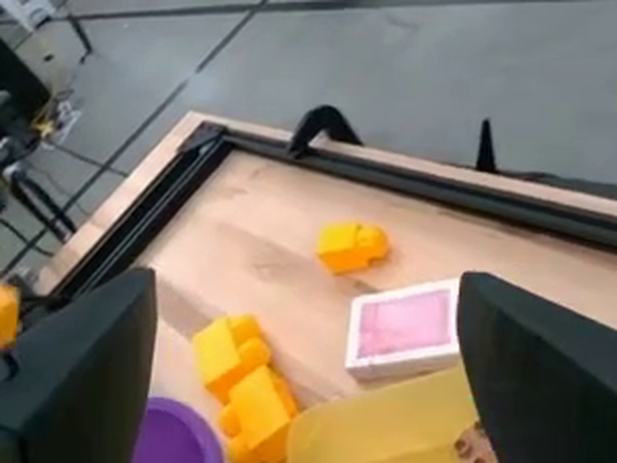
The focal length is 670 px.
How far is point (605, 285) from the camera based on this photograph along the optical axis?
481 mm

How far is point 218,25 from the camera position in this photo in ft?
11.505

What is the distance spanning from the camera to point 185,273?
0.740 m

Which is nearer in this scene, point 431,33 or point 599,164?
point 599,164

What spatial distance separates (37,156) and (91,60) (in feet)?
3.349

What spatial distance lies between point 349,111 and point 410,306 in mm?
1889

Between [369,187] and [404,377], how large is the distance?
22.2cm

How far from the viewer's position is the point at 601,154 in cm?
167.3

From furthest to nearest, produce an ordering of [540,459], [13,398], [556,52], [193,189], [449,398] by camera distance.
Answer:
1. [556,52]
2. [193,189]
3. [449,398]
4. [540,459]
5. [13,398]

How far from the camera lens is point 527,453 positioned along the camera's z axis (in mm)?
90

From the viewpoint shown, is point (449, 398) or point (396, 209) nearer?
point (449, 398)

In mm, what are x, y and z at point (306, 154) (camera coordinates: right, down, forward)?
(-4, -87, 745)

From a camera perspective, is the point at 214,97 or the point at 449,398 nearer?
the point at 449,398

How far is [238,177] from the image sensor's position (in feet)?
2.669

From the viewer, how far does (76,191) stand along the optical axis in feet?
10.023

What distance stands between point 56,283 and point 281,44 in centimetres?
231.3

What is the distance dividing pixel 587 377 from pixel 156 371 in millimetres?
622

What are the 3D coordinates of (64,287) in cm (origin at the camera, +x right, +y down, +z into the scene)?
(-30.8, 7.1, 82.0)

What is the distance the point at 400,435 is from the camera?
1.514 ft

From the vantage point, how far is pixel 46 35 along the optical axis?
4900 mm

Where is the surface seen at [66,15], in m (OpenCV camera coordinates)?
(-1.953, -1.741, 5.097)

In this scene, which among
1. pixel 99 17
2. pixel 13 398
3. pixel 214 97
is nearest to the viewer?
pixel 13 398

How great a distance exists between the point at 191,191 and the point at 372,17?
6.784 feet
